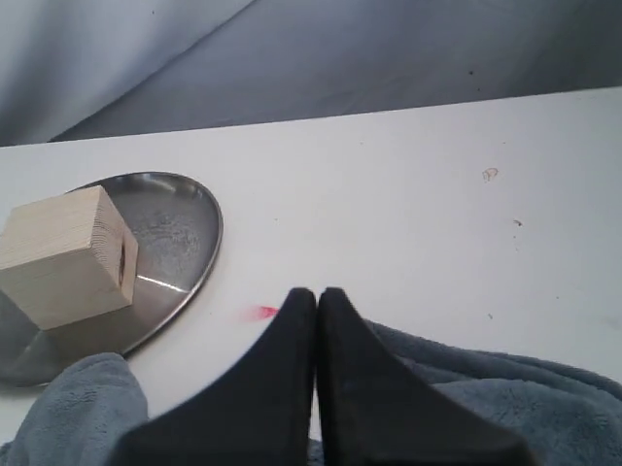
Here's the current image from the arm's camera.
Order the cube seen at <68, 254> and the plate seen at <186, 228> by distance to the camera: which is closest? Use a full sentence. Of the cube seen at <68, 254> and the plate seen at <186, 228>, the one in front from the camera's view is the cube.
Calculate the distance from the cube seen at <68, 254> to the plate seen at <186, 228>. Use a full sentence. As the crow flies, the cube seen at <68, 254> to the plate seen at <186, 228> is 13.1 centimeters.
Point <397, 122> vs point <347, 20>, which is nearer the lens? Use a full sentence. In the depth comparison of point <397, 122> and point <347, 20>, the closer one is point <397, 122>.
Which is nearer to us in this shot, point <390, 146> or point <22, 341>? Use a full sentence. Looking at point <390, 146> and point <22, 341>, the camera sits closer to point <22, 341>.
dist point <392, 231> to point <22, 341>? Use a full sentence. The 3D distance between point <392, 231> and point <22, 341> comes to 33.8 centimeters.
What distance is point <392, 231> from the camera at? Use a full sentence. The camera sees point <392, 231> at a depth of 43.5 centimeters.
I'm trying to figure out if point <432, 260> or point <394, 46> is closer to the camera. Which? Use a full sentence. Weighing point <432, 260> against point <394, 46> for camera distance, the nearer is point <432, 260>.
